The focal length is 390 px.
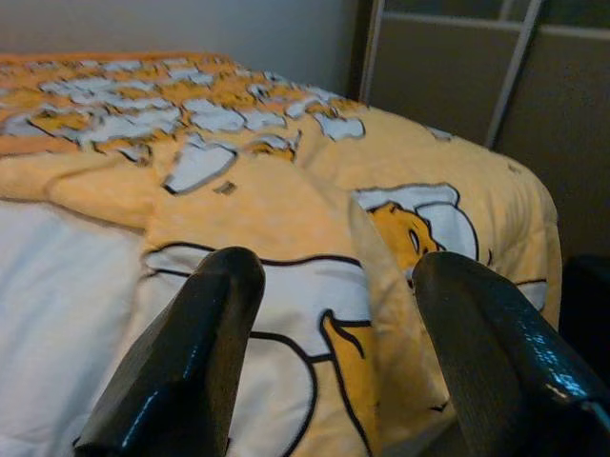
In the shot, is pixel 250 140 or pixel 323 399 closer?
pixel 323 399

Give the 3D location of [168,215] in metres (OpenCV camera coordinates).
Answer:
(-0.142, -0.014, 0.395)

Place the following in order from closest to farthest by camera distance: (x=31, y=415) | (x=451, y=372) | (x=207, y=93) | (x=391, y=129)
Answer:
(x=451, y=372) < (x=31, y=415) < (x=391, y=129) < (x=207, y=93)

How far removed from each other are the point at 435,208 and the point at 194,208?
1.044 feet

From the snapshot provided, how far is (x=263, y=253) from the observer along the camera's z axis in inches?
14.35

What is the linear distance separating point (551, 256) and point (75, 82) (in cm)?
110.9

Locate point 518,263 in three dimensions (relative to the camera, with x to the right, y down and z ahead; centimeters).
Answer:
(32.1, 5.1, 59.3)

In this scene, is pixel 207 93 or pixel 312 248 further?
pixel 207 93

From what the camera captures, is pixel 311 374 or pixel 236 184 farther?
pixel 236 184

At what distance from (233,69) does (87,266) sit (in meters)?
0.974

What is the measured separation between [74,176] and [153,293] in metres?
0.231

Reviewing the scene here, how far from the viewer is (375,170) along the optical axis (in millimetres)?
591

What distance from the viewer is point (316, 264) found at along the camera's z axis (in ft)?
1.148

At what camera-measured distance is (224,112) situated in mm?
807

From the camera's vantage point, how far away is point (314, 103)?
85.5 cm

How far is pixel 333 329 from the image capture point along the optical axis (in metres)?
0.316

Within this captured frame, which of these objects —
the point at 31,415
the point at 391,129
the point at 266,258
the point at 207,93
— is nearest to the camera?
the point at 31,415

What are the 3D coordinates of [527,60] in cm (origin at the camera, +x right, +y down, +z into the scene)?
(67.8, -52.4, 119.5)

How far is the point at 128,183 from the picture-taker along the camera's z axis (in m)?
0.461

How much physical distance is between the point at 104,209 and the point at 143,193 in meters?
0.045

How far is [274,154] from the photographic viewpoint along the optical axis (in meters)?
0.602

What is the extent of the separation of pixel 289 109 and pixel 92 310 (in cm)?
61.4

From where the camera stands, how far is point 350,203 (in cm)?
41.4
